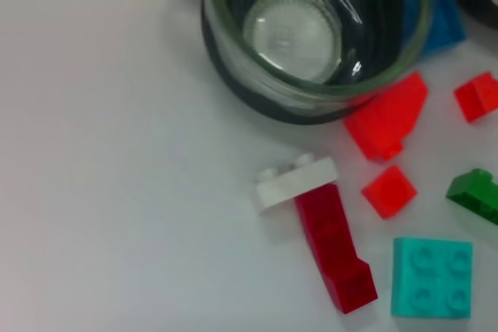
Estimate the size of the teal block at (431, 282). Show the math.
Actual span ≈ 3.3 cm
Endpoints: (430, 319), (433, 239)
Span in pixels = √((433 − 430)² + (319 − 239)²) = 80 px
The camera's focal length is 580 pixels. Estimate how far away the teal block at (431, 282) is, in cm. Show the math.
Depth = focal length × actual span ÷ span in pixels = 580 × 3.3 ÷ 80 = 23.9 cm
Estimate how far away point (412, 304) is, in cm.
23.7
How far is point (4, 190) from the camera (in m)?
0.21
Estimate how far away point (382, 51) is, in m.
0.22
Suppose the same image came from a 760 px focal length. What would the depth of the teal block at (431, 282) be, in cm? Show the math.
Depth = focal length × actual span ÷ span in pixels = 760 × 3.3 ÷ 80 = 31.4 cm
